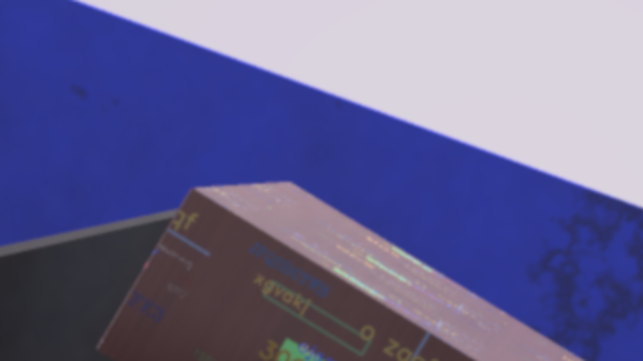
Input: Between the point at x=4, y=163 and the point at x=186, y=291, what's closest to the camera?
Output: The point at x=186, y=291.
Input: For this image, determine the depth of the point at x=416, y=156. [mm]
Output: 1566 millimetres.
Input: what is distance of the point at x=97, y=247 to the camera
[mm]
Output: 1030 millimetres.
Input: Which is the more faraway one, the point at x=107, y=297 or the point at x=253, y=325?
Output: The point at x=107, y=297.
